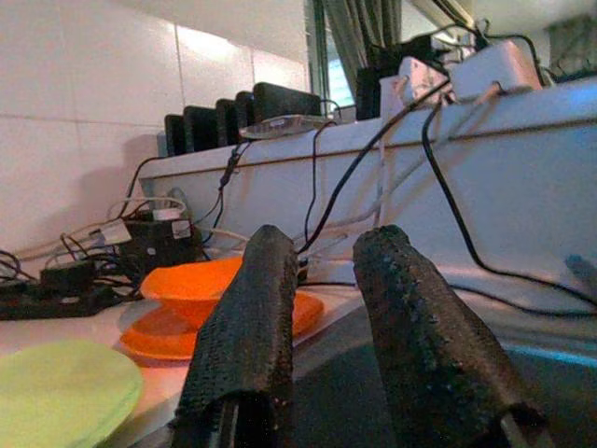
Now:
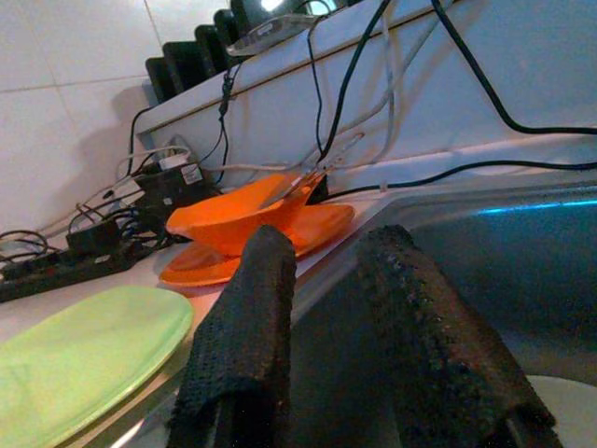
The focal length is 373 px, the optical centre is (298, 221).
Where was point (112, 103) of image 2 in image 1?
[124, 146]
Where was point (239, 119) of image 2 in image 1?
[238, 188]
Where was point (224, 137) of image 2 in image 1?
[220, 204]
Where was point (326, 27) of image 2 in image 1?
[332, 133]
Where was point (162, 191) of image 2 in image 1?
[148, 241]
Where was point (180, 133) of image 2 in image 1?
[181, 187]
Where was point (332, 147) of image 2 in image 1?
[318, 239]
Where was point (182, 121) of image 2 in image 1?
[184, 178]
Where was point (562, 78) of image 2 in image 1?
[528, 230]
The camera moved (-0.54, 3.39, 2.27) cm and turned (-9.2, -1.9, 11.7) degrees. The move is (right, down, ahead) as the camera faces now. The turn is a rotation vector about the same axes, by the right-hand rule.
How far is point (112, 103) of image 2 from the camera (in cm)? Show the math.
In image 1: (124, 146)
Lens distortion: small
Without the rotation = (124, 146) rotated by (9.2, 1.9, -11.7) degrees = (115, 121)
Parallax in y = 121 - 103 = 18 px
Pixels from centre = 121 - 221 = -100 px
Depth = (focal length × move down - pixels from centre × move ahead) / parallax = (373 × 3.39 - (-100) × 2.27) / 18 = (1264.47 - (-227)) / 18 = 1491.47 / 18 = 82.9 cm
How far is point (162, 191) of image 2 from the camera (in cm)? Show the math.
In image 1: (148, 241)
Lens distortion: small
Without the rotation = (148, 241) rotated by (9.2, 1.9, -11.7) degrees = (163, 210)
Parallax in y = 210 - 191 = 19 px
Pixels from centre = 210 - 221 = -11 px
Depth = (focal length × move down - pixels from centre × move ahead) / parallax = (373 × 3.39 - (-11) × 2.27) / 19 = (1264.47 - (-24.97)) / 19 = 1289.44 / 19 = 67.9 cm
